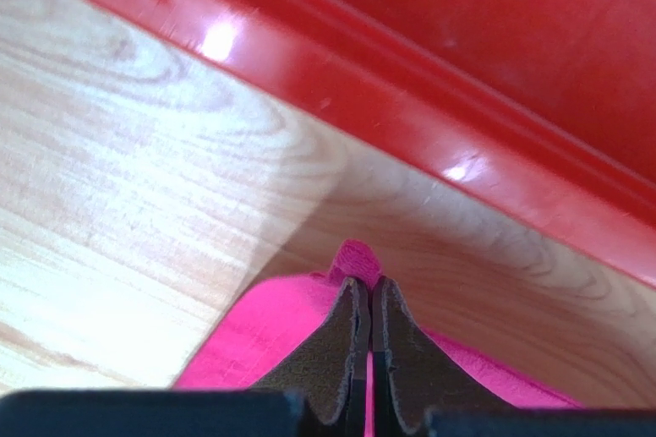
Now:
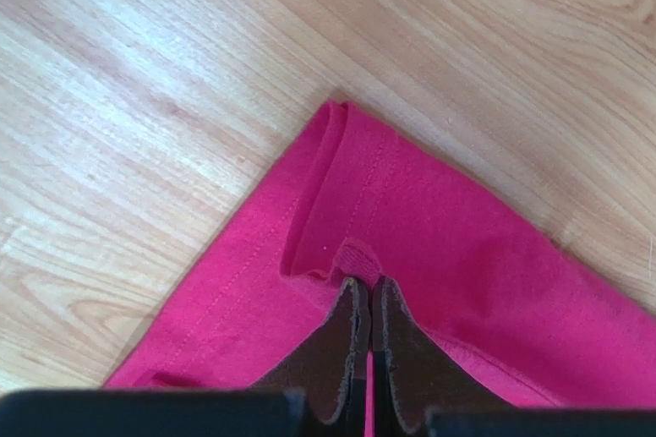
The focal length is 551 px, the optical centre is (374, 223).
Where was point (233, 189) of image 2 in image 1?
hidden
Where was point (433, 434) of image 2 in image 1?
on the gripper
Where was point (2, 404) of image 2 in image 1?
on the gripper
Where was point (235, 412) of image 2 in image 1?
on the gripper
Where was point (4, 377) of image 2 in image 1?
out of view
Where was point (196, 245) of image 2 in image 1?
out of view
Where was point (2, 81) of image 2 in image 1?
out of view
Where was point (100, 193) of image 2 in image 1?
hidden
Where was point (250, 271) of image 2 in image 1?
out of view
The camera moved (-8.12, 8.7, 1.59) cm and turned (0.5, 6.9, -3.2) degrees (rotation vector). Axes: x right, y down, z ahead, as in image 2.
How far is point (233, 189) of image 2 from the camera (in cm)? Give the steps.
Same point in image 1: hidden, so can't triangulate
Depth: about 19.8 cm
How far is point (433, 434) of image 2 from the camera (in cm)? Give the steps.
Same point in image 1: it moves with the camera, so can't triangulate
Depth: about 3.4 cm
